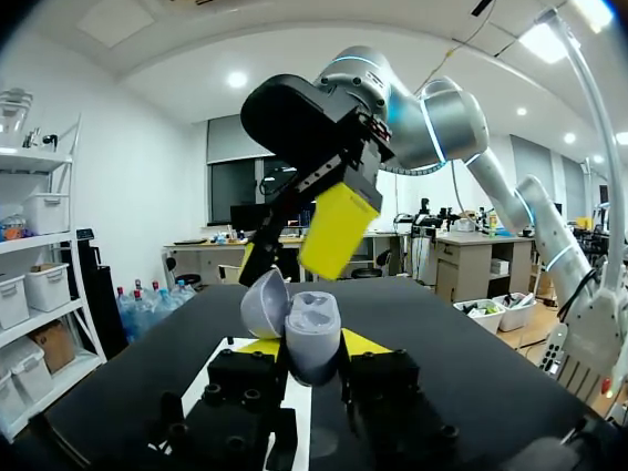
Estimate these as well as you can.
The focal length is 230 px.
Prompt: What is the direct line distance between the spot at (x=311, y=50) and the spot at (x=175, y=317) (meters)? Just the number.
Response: 2.29

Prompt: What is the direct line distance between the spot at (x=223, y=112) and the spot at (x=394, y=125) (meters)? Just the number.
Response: 3.23

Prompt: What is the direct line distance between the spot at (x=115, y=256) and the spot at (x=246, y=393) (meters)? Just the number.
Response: 2.33

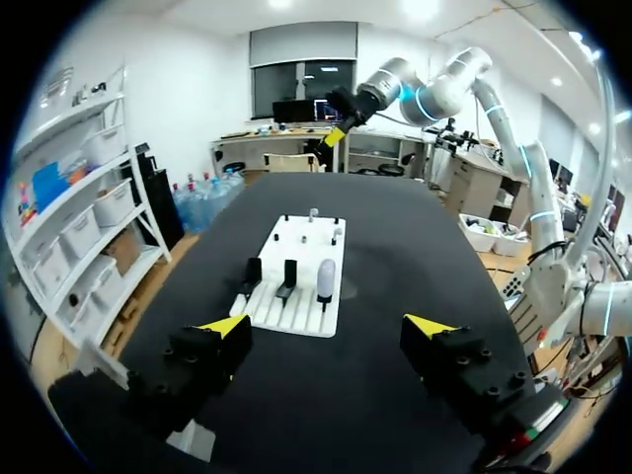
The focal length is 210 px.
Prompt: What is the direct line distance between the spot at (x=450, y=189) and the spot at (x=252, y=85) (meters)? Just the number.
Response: 3.16

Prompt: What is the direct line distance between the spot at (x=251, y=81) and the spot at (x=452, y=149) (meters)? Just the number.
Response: 2.98

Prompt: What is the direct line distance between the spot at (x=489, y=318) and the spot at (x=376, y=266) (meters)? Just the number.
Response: 0.24

